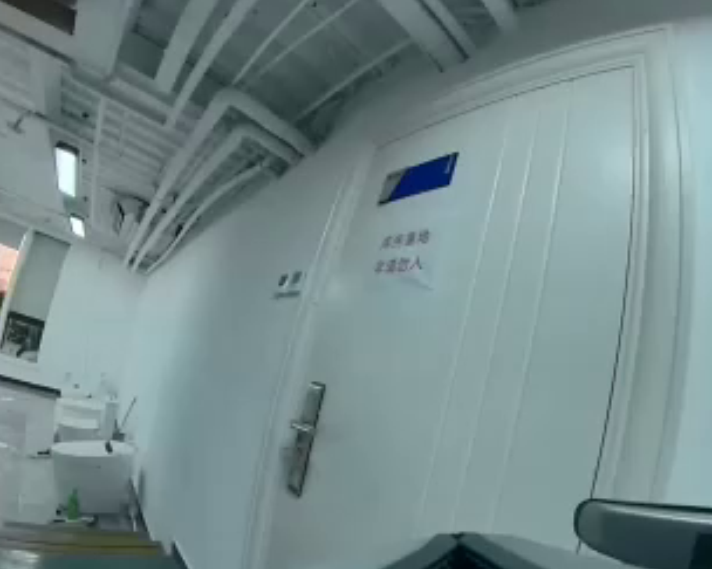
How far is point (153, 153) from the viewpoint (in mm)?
2788

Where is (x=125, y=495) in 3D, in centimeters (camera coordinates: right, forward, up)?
(-205.4, 251.5, -162.1)

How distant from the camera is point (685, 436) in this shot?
1.094ft

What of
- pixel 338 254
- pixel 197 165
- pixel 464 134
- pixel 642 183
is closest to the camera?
pixel 642 183

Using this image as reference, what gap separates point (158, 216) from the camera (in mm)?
3399

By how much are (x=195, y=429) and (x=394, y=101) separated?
181.0cm

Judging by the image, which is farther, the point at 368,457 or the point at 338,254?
the point at 338,254

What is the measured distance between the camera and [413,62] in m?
1.509

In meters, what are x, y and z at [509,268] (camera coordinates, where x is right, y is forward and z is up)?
(0.316, 0.701, 0.044)

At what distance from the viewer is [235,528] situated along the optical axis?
1135 millimetres

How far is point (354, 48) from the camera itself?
1593mm

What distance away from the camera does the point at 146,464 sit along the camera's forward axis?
2.477 m

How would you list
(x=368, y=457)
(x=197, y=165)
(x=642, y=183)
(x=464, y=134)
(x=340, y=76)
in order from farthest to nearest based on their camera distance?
1. (x=197, y=165)
2. (x=340, y=76)
3. (x=464, y=134)
4. (x=368, y=457)
5. (x=642, y=183)

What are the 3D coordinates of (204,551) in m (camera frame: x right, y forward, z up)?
(-0.741, 1.282, -1.120)

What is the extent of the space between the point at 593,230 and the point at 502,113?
509 mm

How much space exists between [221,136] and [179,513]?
2048 mm

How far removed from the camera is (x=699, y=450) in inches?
12.17

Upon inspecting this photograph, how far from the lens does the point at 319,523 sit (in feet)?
2.699

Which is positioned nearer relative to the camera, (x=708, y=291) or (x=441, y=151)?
(x=708, y=291)

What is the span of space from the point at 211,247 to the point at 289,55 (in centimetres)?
149.0

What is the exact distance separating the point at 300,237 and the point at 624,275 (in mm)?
1237

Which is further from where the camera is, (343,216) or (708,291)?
(343,216)

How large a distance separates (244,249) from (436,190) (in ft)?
4.478
